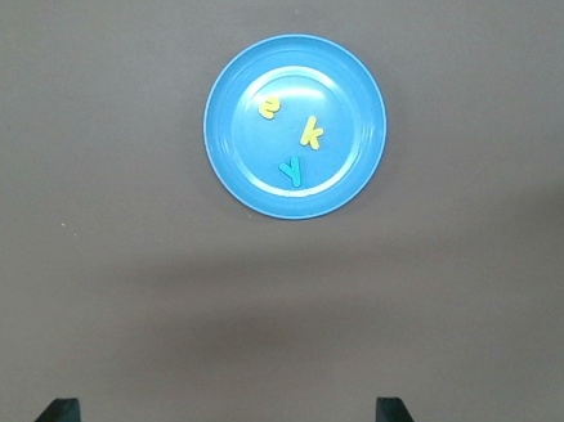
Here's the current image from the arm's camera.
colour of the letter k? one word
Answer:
Yellow
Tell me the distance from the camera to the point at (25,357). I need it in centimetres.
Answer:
59.1 cm
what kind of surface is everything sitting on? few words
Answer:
Plain grey-brown flat surface
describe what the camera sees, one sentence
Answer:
A round blue plate holding two yellow letters and one teal letter sits on a plain grey-brown surface, with two dark gripper tips at the bottom edge.
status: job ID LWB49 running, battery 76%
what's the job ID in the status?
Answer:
LWB49
